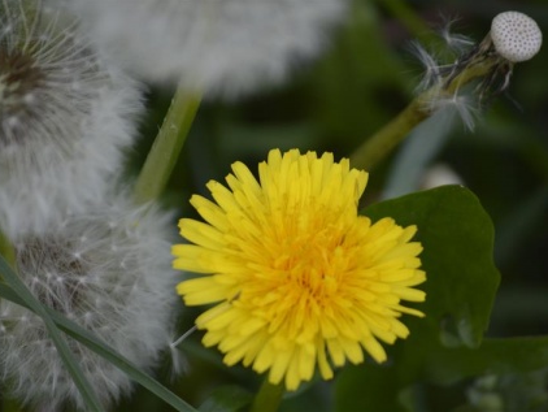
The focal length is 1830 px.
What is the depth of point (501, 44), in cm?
27.4
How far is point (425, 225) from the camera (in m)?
0.297
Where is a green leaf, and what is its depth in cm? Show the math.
Position in the image: (448, 264)
Endpoints: (436, 189), (462, 345)
Size in pixels = √((462 - 436)² + (345 - 189)²) = 158 px
Real size ≈ 2.6 cm
Distance = focal length · real size / size in pixels = 1830 · 2.6 / 158 = 30.1 cm
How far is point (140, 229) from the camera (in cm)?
29.8
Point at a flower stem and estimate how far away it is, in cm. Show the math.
Position in the image: (413, 116)
Endpoints: (351, 165), (490, 57)
Size in pixels = √((490 - 351)² + (165 - 57)²) = 176 px
Real size ≈ 2.8 cm
Distance = focal length · real size / size in pixels = 1830 · 2.8 / 176 = 29.1 cm
